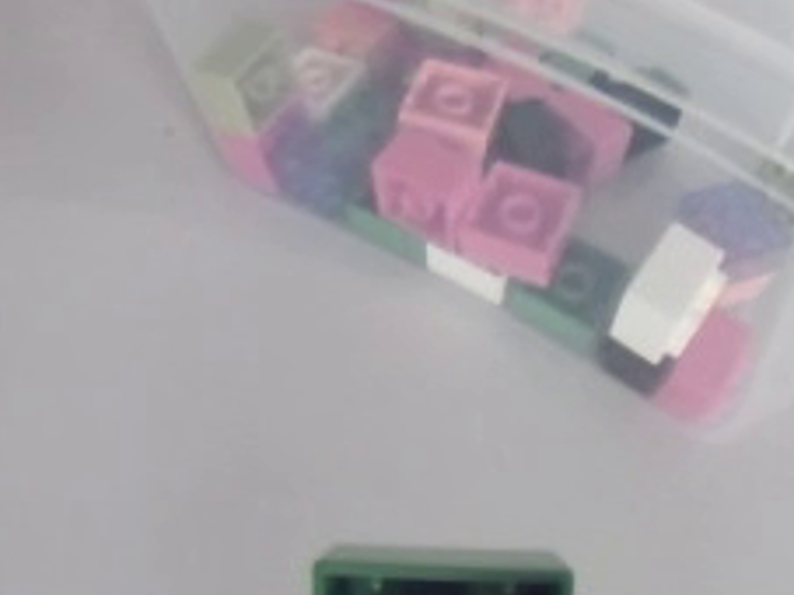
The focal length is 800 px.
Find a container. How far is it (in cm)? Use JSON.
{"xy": [666, 71], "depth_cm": 12.3}
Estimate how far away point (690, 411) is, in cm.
27.2
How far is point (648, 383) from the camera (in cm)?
27.3
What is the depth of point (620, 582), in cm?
26.0
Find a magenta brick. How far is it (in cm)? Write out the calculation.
Location: (519, 225)
Endpoints: (473, 202), (563, 241)
Size in pixels = √((563 − 473)² + (241 − 202)²) = 98 px
Real size ≈ 2.9 cm
Distance = focal length × real size ÷ size in pixels = 800 × 2.9 ÷ 98 = 23.7 cm
